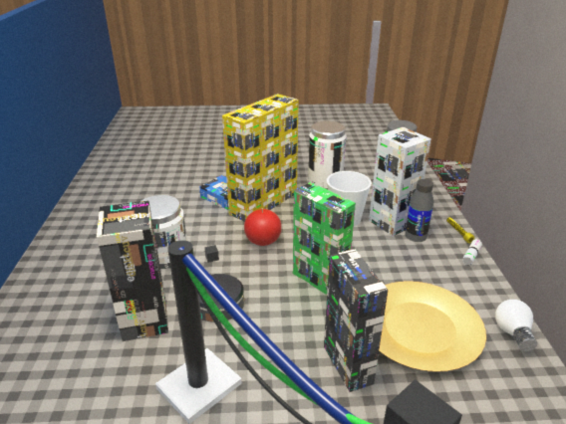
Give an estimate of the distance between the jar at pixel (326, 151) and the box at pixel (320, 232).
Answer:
13.6 inches
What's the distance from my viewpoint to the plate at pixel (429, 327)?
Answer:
29.6 inches
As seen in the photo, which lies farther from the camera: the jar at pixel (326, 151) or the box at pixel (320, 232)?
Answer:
the jar
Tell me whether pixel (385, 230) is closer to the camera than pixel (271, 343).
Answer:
no
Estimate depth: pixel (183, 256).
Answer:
20.9 inches
